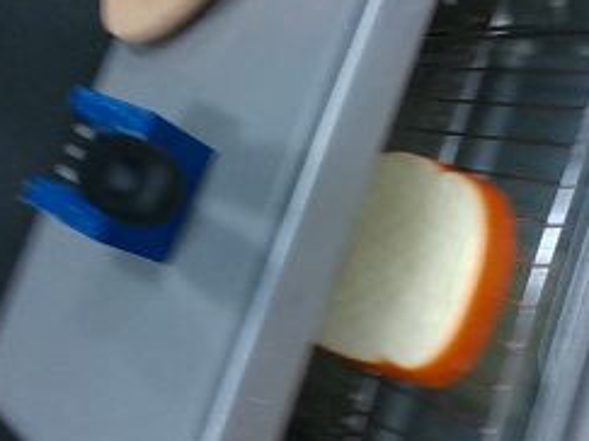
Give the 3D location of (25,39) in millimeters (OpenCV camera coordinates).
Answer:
(-183, -123, 517)

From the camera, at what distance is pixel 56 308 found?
0.348 metres

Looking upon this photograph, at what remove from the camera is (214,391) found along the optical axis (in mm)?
253

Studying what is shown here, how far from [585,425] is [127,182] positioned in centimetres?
24.1

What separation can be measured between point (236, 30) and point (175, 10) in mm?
34

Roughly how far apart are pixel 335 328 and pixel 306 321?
9.1 centimetres

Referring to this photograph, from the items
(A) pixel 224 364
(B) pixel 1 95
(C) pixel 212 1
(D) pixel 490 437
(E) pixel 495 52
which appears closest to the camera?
(A) pixel 224 364

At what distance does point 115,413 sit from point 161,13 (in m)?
0.174

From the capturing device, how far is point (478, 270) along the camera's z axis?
0.995 feet

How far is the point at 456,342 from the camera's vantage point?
30.3 cm

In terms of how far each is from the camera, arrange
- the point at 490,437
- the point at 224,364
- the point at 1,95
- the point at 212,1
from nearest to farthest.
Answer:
the point at 224,364 → the point at 490,437 → the point at 212,1 → the point at 1,95

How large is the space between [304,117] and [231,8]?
87 millimetres

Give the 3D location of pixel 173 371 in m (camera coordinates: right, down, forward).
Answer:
(-0.043, 0.054, 0.271)

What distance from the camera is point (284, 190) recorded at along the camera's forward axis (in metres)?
0.262

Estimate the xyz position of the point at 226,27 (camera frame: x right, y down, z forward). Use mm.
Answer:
(-30, -84, 324)

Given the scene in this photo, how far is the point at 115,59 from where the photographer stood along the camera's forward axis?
394 millimetres

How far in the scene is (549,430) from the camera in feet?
1.082

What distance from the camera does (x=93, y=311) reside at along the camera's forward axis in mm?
325

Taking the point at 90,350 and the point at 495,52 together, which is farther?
the point at 495,52

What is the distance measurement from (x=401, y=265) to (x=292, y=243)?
0.092 meters

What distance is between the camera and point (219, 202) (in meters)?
0.284

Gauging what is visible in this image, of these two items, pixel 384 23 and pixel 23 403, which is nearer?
pixel 384 23

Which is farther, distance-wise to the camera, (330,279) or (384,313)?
(384,313)
